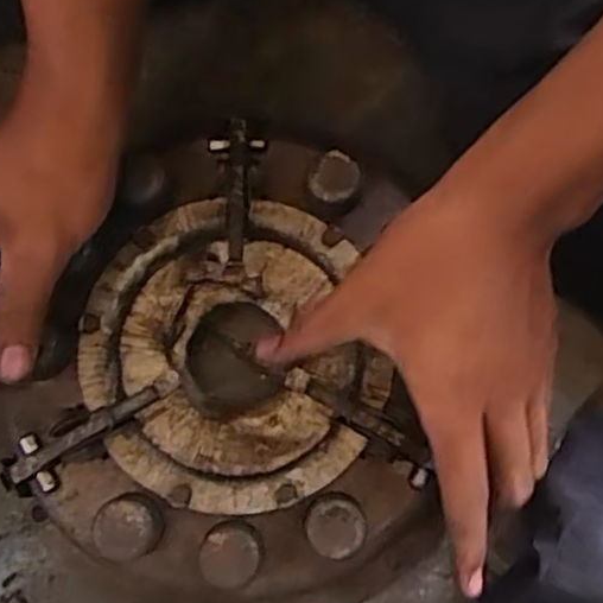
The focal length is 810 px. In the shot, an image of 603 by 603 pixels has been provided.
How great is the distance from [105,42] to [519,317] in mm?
211

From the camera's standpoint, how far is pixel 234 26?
1.558 feet

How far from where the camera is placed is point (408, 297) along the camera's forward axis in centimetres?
34.3

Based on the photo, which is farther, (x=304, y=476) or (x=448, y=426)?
(x=304, y=476)

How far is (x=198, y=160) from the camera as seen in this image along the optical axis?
1.358 feet

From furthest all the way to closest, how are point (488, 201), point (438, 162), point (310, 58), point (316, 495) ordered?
point (310, 58) > point (438, 162) > point (316, 495) > point (488, 201)

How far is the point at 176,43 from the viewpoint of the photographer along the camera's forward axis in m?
0.468

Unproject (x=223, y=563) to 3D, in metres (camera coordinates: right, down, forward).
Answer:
(-0.034, 0.116, 0.360)

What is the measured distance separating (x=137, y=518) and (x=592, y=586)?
0.197 metres

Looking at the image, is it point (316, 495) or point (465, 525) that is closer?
point (465, 525)

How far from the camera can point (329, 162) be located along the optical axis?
39.6 centimetres

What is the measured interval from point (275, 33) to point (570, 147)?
22.1cm

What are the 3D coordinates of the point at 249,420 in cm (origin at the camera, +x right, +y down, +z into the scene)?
(-2.6, 6.0, 40.8)

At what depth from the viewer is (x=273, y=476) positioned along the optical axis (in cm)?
38.4

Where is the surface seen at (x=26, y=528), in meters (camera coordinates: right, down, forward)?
(-0.141, 0.117, 0.419)

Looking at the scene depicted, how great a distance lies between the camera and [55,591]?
0.416 m

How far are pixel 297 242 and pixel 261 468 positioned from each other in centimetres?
11.3

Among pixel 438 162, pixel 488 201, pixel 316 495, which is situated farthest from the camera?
pixel 438 162

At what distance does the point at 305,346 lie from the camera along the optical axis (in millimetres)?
376

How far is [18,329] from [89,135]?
0.090 meters

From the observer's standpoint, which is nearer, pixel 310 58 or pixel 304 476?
pixel 304 476

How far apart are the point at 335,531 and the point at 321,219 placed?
15.3 centimetres

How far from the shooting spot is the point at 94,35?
0.339m
